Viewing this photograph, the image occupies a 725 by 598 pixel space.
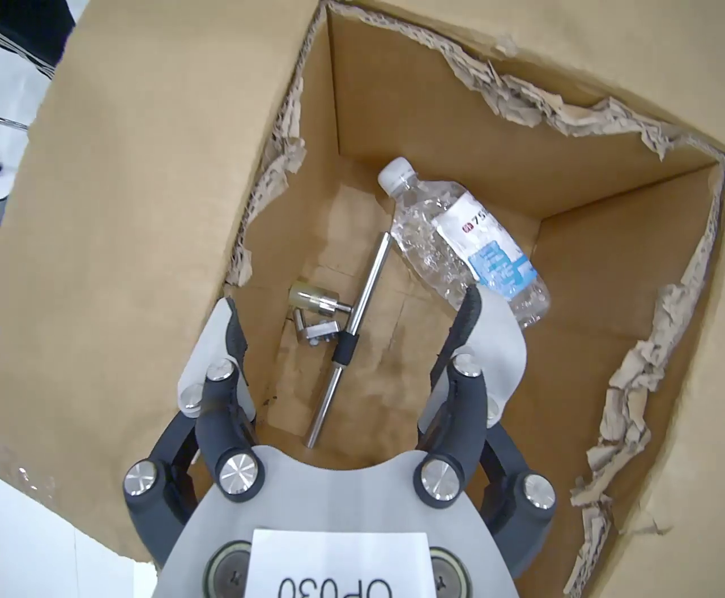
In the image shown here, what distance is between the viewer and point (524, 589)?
0.15 meters

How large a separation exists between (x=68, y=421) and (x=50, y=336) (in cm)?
4.2

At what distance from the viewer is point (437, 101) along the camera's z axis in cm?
16.2

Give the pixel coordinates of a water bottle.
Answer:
(465, 243)

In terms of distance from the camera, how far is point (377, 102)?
18.2cm

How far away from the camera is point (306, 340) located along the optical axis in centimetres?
27.5

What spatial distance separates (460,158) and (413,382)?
20.8 centimetres

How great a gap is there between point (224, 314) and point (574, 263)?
24.9 centimetres

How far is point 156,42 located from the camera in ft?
0.40

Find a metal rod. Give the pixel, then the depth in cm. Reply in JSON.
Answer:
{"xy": [363, 300], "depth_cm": 26.8}

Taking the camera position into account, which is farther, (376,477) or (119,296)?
(119,296)

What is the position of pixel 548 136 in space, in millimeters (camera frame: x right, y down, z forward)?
(125, -98, 155)

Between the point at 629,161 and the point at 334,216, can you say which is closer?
the point at 629,161

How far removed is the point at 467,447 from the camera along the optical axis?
6.5cm

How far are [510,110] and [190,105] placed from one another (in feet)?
0.55

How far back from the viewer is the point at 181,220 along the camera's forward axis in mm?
125

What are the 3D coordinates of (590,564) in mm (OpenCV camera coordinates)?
(127, 135, 121)

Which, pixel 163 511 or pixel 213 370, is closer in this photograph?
pixel 163 511

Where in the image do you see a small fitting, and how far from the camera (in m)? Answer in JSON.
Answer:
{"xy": [323, 330], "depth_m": 0.263}

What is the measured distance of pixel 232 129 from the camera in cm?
12.3
